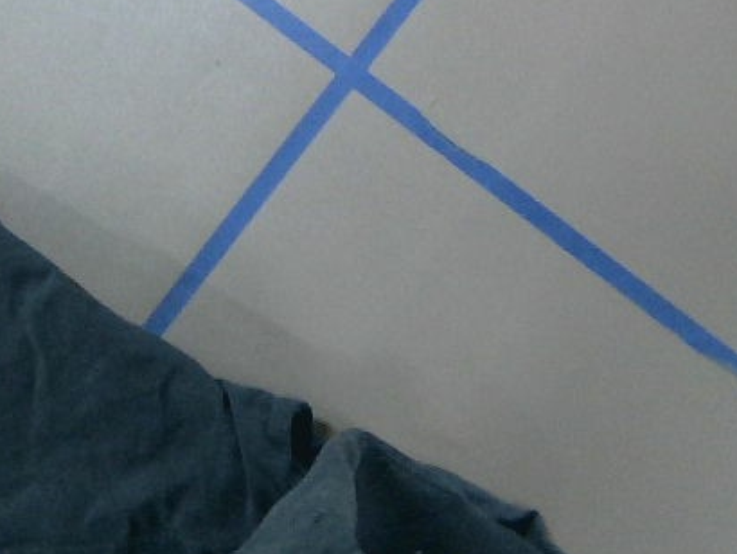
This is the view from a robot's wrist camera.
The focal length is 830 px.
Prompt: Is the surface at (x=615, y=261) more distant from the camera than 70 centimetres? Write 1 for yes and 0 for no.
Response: 0

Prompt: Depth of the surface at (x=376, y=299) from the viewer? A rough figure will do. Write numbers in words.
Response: thirty-seven centimetres

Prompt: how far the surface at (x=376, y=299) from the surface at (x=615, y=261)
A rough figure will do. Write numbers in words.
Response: ten centimetres

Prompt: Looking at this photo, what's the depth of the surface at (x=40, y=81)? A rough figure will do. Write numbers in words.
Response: thirty-eight centimetres

